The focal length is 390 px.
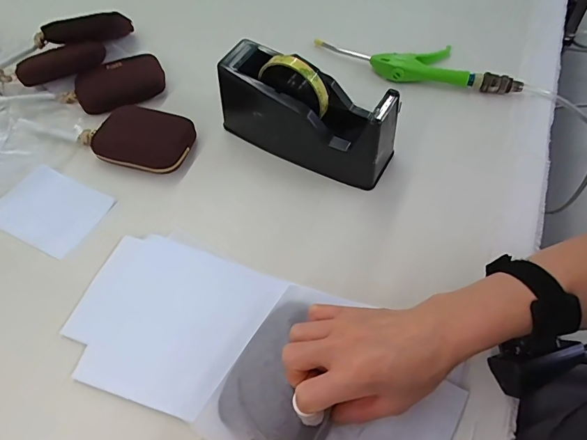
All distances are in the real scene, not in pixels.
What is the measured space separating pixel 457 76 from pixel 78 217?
1.602ft

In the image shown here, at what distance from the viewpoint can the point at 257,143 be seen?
0.470 meters

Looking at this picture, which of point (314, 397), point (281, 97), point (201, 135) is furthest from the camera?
point (201, 135)

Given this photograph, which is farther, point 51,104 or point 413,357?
point 51,104

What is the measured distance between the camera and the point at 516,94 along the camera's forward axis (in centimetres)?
49.9

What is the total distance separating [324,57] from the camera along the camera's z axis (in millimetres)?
560

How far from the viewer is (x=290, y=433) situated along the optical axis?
0.949 ft

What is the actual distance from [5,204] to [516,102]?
24.75 inches

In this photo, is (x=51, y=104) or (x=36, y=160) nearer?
(x=36, y=160)

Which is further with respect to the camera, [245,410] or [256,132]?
[256,132]

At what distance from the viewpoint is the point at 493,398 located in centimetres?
32.2

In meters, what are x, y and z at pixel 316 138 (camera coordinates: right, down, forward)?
(0.025, -0.086, 0.413)

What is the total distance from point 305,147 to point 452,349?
249mm

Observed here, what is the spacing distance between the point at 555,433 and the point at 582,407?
44 mm

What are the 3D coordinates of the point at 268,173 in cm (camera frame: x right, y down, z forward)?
(-3.1, -5.7, 47.5)

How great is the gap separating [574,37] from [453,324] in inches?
75.82

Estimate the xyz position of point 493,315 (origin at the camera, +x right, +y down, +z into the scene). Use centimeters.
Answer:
(14.6, 7.0, 28.7)

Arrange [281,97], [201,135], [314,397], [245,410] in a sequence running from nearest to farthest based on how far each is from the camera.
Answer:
[314,397], [245,410], [281,97], [201,135]

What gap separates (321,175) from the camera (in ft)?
1.478

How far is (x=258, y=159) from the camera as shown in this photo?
0.479 meters

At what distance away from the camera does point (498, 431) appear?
0.313m

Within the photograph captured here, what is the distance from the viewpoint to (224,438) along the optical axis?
29.2cm

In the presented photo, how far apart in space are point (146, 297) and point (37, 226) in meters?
0.156
